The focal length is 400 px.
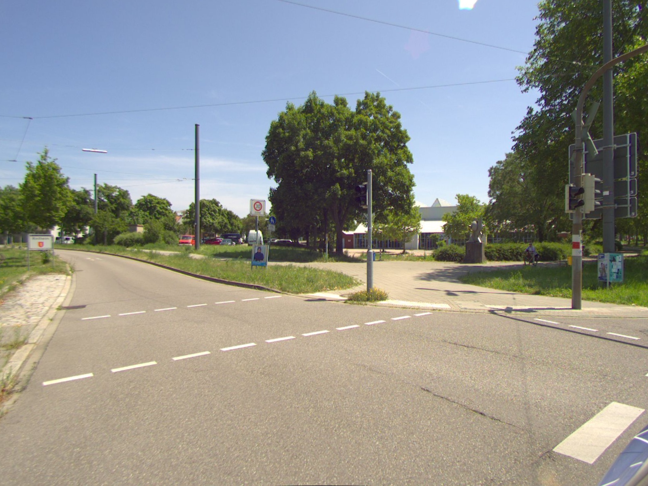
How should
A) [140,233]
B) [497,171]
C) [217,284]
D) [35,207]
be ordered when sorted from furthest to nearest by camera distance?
[140,233] → [497,171] → [35,207] → [217,284]

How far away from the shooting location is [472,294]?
11.4 meters

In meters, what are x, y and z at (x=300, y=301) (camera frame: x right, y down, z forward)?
(-0.58, 1.38, 9.95)

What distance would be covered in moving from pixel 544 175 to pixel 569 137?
3.24m

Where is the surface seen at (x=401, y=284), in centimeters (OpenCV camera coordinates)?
(268, 138, 1392)

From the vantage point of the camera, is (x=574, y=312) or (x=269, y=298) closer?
(x=574, y=312)

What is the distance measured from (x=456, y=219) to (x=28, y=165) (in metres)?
62.3

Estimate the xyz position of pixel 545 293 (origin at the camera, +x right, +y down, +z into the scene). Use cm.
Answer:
(686, 152, 1246)

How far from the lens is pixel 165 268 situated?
69.0ft

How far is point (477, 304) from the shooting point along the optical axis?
31.4 ft

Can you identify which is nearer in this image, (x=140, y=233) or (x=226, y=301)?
(x=226, y=301)

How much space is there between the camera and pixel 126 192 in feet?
240

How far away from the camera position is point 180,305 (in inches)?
368

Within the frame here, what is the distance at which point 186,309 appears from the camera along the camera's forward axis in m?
8.84

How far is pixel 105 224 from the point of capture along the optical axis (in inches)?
2322

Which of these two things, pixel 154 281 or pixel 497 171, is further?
pixel 497 171

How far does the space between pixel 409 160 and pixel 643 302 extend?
950 inches

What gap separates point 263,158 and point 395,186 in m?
11.0

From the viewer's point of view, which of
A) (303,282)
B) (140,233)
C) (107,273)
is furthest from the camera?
(140,233)

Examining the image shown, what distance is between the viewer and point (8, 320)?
25.7ft

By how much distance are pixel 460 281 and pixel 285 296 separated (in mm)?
8785

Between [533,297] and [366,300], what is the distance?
474 centimetres

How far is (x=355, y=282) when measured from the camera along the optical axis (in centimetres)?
1399
